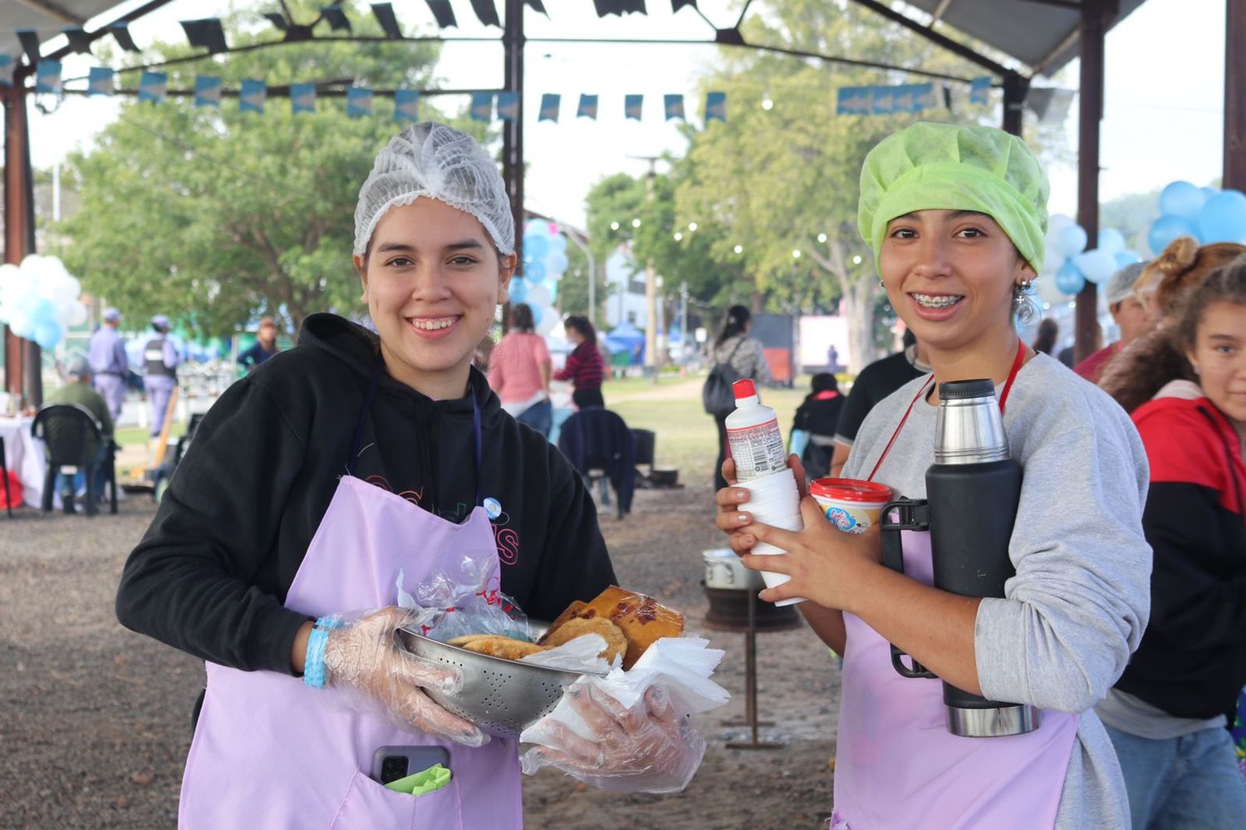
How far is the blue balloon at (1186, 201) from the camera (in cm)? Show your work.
Edges: (1159, 197), (1207, 197)
Physical size ≈ 27.0 cm
Size in the image = 1207 - 1159 = 48 px
Focal length ≈ 1210 px
Distance = focal length · physical size / size in the image = 1210 · 27.0 / 48 = 680.6 cm
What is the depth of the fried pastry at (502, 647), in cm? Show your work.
Edges: (457, 637), (537, 652)
Physical size ≈ 12.1 cm
Size in the image = √((537 - 457)² + (652 - 637)²) = 81 px
Distance = focal length · physical size / size in the image = 1210 · 12.1 / 81 = 180.8 cm
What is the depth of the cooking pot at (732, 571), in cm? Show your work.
Edges: (703, 579), (762, 579)
Physical size ≈ 27.3 cm
Size in the image = 762 - 703 = 59 px
Distance = focal length · physical size / size in the image = 1210 · 27.3 / 59 = 559.9 cm
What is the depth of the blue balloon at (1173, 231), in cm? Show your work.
Edges: (1147, 243), (1191, 222)
Physical size ≈ 27.6 cm
Size in the image = √((1191 - 1147)² + (243 - 222)²) = 49 px
Distance = focal length · physical size / size in the image = 1210 · 27.6 / 49 = 681.6 cm
